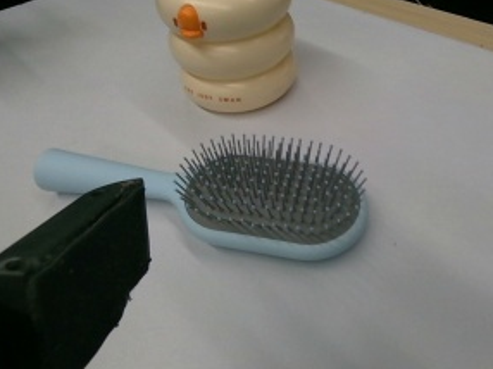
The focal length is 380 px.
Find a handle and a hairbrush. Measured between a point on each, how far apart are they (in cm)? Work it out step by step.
Handle: at (71, 173), depth ≈ 25.5 cm
Hairbrush: at (264, 192), depth ≈ 22.0 cm
Offset in the image plane ≈ 13.5 cm
Depth offset = 25.5 - 22.0 = 3.5 cm
Total distance = sqrt(offset in the image plane^2 + depth offset^2) = sqrt(13.5^2 + 3.5^2) = 13.9 cm
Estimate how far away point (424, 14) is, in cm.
46.6
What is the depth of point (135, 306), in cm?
20.8
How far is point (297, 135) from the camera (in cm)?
29.7
